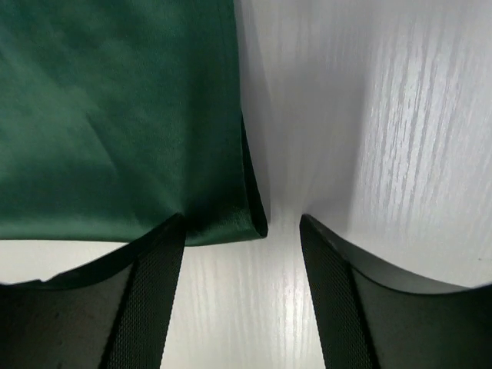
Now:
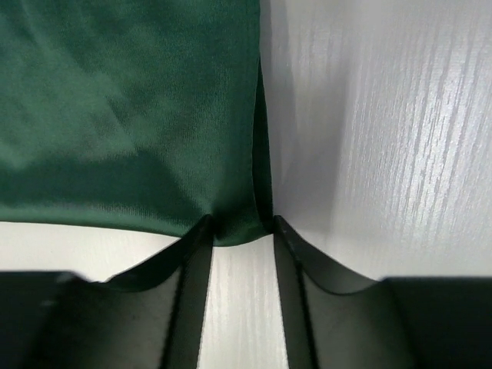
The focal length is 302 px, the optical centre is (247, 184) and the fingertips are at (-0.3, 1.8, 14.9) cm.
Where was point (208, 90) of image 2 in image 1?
[185, 101]
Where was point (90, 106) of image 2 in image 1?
[66, 120]
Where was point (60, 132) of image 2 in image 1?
[35, 147]
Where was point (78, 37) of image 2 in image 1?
[49, 52]
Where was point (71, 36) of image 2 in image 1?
[41, 51]
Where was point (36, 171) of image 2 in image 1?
[11, 187]
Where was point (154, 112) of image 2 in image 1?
[131, 123]
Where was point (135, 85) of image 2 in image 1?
[111, 98]
